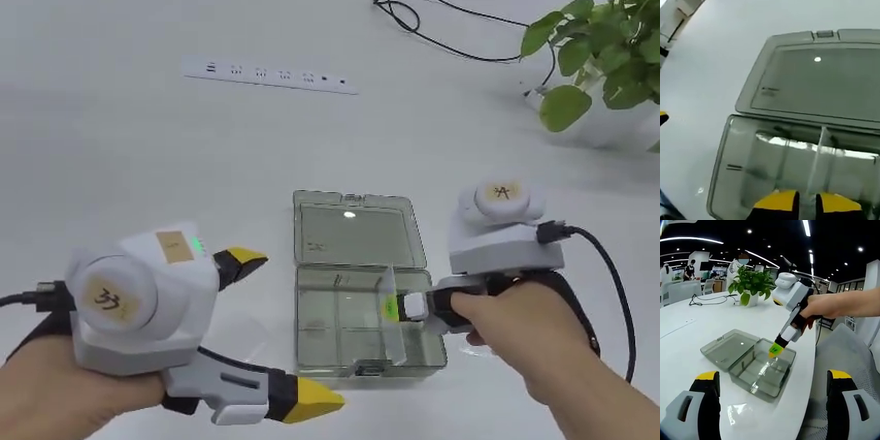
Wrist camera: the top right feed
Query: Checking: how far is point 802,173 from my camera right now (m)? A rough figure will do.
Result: 0.16 metres.
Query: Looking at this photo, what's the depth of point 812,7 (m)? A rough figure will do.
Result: 0.26 metres.
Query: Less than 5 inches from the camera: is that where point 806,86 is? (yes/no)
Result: No.
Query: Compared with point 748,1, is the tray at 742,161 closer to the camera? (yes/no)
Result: Yes.
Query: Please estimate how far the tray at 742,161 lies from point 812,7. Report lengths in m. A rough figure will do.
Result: 0.27 metres.
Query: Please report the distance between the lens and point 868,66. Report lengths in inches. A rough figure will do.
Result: 6 inches.
